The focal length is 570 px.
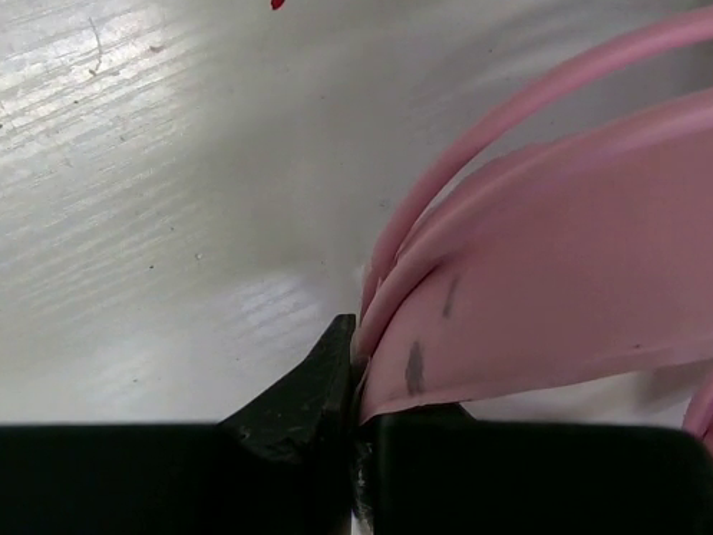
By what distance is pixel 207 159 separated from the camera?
15.4 centimetres

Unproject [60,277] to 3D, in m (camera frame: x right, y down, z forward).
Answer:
(-0.081, 0.003, 0.159)

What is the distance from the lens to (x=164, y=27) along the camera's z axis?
0.140 m

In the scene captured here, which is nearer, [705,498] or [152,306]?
[705,498]

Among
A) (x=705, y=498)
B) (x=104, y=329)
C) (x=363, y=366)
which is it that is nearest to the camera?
(x=705, y=498)

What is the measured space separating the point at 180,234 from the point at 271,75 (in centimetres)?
5.1

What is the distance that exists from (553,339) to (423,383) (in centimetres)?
2.1

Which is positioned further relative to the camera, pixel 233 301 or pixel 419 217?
pixel 233 301

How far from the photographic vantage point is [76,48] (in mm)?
139

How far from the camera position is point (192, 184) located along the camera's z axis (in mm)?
156

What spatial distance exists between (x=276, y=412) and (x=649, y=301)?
55 mm

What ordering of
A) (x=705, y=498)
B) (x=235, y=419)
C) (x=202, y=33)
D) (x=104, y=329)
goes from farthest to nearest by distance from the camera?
(x=104, y=329) > (x=202, y=33) > (x=235, y=419) > (x=705, y=498)

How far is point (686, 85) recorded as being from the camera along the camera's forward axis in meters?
0.173

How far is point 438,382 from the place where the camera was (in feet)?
0.284

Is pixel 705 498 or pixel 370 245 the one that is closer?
pixel 705 498

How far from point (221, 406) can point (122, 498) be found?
159 millimetres

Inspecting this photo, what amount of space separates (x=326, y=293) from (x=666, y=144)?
0.373 ft

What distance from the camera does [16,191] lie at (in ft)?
0.487

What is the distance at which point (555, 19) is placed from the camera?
0.157m

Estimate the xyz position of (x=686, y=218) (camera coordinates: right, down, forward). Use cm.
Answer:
(4.7, -0.7, 7.7)

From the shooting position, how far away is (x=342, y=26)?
0.485 ft

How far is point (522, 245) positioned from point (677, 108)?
0.030 metres

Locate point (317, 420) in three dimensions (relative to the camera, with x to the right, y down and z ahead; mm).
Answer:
(-5, 22, 80)
